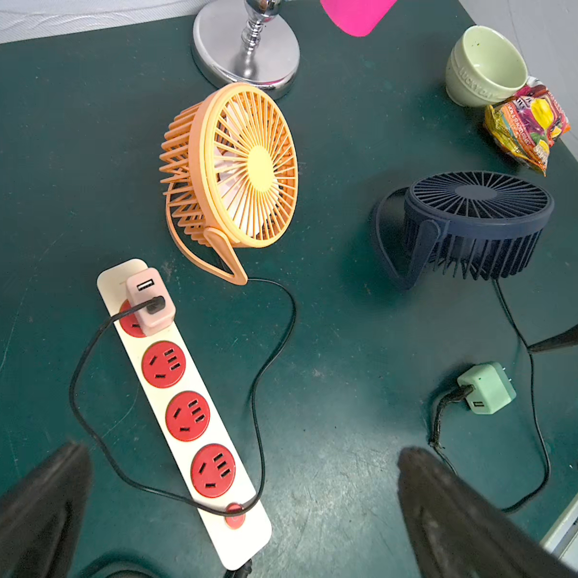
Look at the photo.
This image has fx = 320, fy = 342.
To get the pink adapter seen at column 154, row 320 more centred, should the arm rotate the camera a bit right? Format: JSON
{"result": "no"}
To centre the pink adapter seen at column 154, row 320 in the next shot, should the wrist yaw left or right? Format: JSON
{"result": "left"}
